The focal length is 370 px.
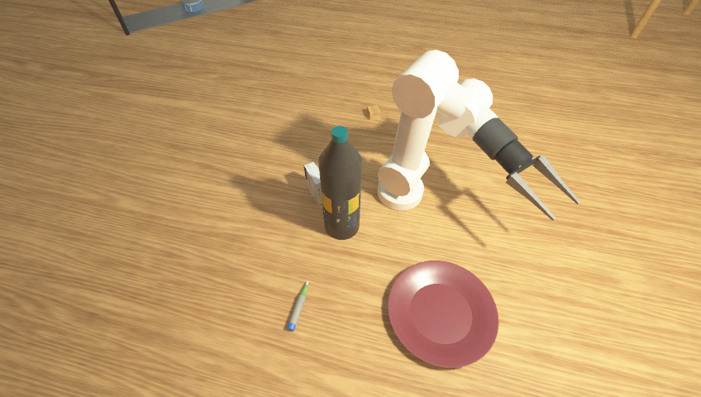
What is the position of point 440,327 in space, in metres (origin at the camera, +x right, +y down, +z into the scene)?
(0.186, 0.267, 0.759)

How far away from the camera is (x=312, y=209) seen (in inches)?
37.30

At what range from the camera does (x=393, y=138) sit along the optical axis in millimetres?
1112

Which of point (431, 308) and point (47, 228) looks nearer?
point (431, 308)

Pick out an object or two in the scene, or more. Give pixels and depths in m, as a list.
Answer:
- marker (298, 309): 0.768 m
- box (313, 181): 0.898 m
- block (374, 112): 1.142 m
- plate (443, 313): 0.776 m

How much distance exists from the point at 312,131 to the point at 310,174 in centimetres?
26.4

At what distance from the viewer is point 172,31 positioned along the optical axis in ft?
4.919

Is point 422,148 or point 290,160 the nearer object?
point 422,148

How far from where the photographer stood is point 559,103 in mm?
1217

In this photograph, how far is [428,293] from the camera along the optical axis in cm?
80.4

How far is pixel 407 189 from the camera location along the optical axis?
87.1 cm

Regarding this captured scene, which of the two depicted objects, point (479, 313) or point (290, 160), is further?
point (290, 160)

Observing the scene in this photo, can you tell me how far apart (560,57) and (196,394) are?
158.0 centimetres

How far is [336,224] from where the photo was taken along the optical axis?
2.757 ft

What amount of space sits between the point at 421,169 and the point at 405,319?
0.348m

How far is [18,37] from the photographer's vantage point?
1464 mm

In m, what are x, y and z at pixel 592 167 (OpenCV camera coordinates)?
(0.690, -0.088, 1.041)

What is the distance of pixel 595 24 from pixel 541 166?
1224mm
